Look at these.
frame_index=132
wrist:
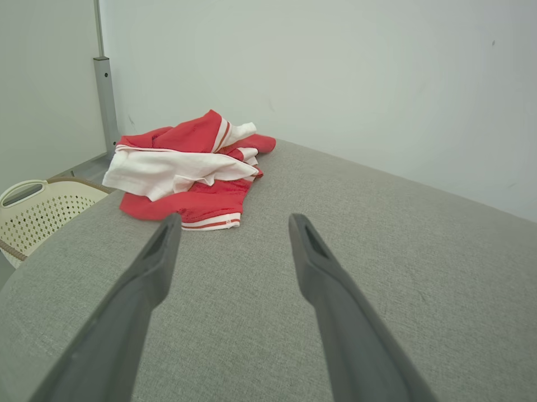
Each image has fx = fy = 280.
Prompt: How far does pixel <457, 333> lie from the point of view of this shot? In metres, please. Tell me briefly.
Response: 0.254 m from the camera.

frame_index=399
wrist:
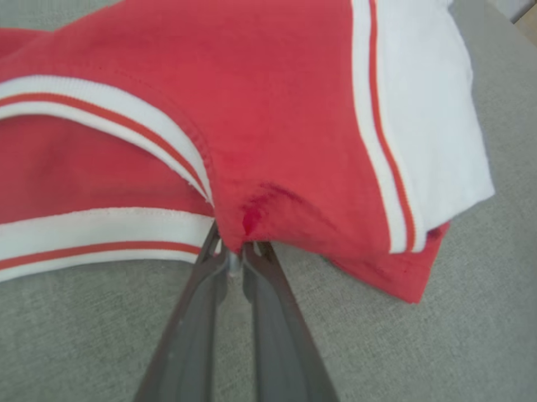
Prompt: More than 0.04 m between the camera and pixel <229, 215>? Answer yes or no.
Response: yes

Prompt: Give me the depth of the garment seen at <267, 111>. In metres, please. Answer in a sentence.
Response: I'd say 0.093 m.

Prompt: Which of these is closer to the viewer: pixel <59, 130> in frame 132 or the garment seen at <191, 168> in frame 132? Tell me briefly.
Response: The garment seen at <191, 168> in frame 132, I think.

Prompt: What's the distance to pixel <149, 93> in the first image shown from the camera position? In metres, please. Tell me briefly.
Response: Approximately 0.756 m.

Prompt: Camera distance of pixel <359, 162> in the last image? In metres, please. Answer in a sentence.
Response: The depth is 0.092 m.

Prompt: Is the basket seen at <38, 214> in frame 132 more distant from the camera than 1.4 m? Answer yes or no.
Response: no

